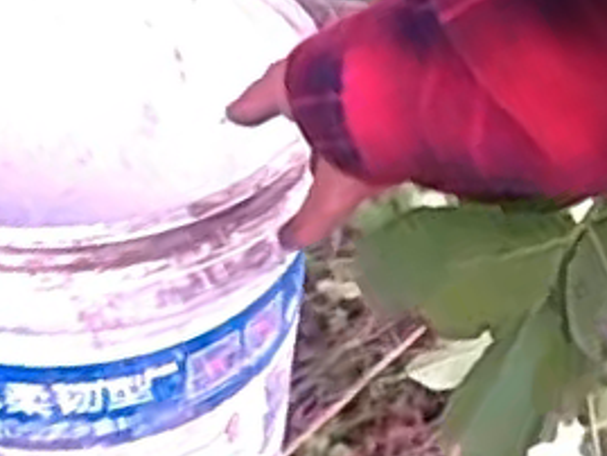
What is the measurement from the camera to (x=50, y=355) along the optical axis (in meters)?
0.64

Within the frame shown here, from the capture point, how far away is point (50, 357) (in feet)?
2.12

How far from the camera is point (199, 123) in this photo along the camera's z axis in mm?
883

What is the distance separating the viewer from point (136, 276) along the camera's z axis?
61.6 centimetres

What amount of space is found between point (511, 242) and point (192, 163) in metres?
0.48

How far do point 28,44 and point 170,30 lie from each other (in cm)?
9.9

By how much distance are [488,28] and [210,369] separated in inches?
14.87

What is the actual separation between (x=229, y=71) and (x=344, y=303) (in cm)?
24.4

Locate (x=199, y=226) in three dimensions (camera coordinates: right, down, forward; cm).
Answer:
(-5.1, -0.1, 62.3)

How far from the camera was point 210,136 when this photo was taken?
887 millimetres

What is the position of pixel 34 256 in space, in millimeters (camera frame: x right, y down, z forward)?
(-126, 13, 601)

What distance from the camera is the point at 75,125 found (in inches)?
35.23

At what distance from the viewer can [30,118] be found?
0.88m

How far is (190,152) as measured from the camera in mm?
900

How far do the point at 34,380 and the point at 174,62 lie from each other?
0.924 ft

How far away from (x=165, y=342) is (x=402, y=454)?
0.33 metres

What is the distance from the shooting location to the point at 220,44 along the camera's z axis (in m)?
0.83

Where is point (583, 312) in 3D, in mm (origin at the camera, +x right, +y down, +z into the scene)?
(101, 30, 457)
